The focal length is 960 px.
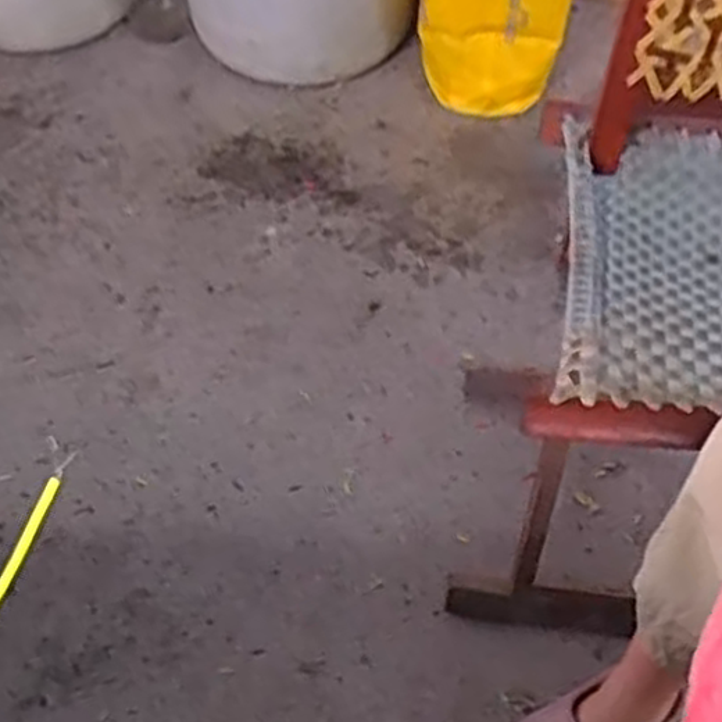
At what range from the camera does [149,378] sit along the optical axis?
117.7 cm

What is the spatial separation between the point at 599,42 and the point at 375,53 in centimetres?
34.8

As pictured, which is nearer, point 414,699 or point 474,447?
point 414,699

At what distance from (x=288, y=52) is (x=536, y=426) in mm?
864

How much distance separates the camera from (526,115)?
1.39 m

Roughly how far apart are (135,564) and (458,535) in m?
0.36

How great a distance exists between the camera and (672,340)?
2.464 ft

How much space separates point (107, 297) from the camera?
124.7cm

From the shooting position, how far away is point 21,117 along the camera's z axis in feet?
4.59

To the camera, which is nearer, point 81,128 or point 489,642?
point 489,642

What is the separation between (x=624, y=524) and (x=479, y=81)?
64.3 centimetres

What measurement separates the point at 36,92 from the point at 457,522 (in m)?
0.86

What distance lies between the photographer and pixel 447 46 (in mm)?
1374

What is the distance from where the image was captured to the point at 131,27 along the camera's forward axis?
1.50 metres

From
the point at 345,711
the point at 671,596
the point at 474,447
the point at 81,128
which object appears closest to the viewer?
the point at 671,596

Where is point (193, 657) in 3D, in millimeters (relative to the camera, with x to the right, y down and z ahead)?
(-179, 318, 979)

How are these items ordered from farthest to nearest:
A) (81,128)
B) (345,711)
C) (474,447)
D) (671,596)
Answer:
(81,128) > (474,447) > (345,711) > (671,596)

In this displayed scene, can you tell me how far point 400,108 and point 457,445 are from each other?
53.2 centimetres

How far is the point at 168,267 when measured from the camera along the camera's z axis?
126.9 centimetres

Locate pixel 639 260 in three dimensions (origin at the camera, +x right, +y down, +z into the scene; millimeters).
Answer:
(216, -70, 789)

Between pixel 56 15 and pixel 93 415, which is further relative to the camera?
pixel 56 15

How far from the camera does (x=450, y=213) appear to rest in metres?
1.33

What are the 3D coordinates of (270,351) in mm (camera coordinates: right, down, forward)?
(-112, -3, 1194)
